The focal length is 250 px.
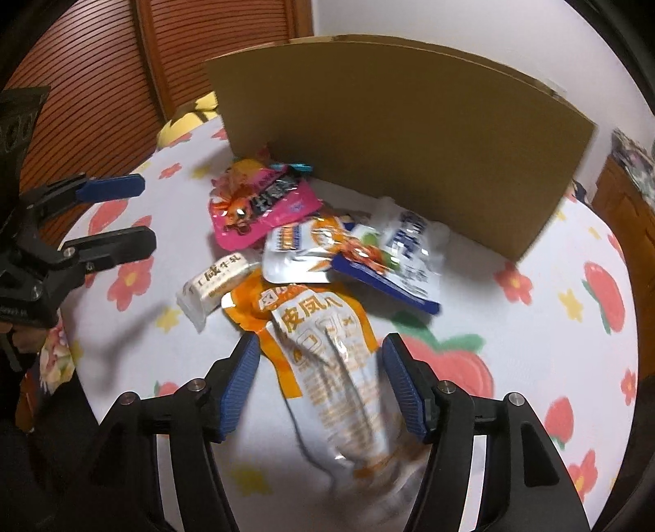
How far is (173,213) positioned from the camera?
20.9 centimetres

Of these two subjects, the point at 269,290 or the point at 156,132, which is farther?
the point at 156,132

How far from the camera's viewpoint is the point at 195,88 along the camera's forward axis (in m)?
0.63

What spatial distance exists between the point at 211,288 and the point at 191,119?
597mm

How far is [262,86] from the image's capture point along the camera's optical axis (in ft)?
0.52

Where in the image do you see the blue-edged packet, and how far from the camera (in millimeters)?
[393,262], 135 millimeters

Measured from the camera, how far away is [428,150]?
134 mm

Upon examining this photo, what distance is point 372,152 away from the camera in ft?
0.53

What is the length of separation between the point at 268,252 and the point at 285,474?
0.395 ft

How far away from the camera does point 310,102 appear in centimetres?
15.2

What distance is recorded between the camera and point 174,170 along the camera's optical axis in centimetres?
26.4

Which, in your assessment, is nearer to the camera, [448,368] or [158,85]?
[448,368]

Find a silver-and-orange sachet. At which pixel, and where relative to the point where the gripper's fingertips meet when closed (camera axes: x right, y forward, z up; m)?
(295,254), offset (-0.015, 0.011, 0.046)

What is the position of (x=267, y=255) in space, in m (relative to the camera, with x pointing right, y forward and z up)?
(-0.030, 0.141, 0.009)

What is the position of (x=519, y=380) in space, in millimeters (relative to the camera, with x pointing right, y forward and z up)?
(117, 103, -65)

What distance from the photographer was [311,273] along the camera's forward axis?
13.6 cm

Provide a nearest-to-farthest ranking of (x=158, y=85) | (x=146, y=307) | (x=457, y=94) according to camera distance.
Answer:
(x=457, y=94) → (x=146, y=307) → (x=158, y=85)

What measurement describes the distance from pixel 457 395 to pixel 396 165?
0.15 metres

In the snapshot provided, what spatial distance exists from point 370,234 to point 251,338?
90 mm
